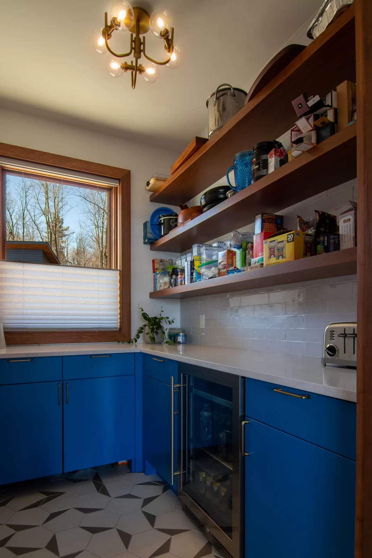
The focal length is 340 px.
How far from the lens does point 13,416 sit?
2.16m

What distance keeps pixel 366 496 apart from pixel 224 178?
2372 millimetres

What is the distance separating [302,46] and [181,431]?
6.58ft

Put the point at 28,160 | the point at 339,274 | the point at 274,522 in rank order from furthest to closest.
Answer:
the point at 28,160 > the point at 339,274 > the point at 274,522

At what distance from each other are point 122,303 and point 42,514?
162 centimetres

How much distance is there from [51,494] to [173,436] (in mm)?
976

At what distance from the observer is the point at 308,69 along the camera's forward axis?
4.83 feet

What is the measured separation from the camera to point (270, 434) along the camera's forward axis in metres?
1.23

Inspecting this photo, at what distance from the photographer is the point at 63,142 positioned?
2.96m

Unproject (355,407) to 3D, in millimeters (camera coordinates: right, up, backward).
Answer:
(459, -349, -921)

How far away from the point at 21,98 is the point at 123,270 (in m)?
1.56

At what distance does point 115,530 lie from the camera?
1.80 m

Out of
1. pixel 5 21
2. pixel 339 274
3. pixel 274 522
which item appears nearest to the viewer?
pixel 274 522

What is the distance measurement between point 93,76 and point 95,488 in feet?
9.23

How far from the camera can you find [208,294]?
281 centimetres

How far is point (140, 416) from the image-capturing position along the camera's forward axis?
8.30 feet

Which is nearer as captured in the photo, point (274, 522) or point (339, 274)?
point (274, 522)

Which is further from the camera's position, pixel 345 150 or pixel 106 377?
pixel 106 377

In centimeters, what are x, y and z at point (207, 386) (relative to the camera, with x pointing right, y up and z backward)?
(11, -55, -173)

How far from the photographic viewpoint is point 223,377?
1514 mm

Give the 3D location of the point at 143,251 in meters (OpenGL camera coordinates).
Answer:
(-0.41, 0.26, -3.24)

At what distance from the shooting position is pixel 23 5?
183 cm

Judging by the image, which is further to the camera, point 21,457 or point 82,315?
point 82,315
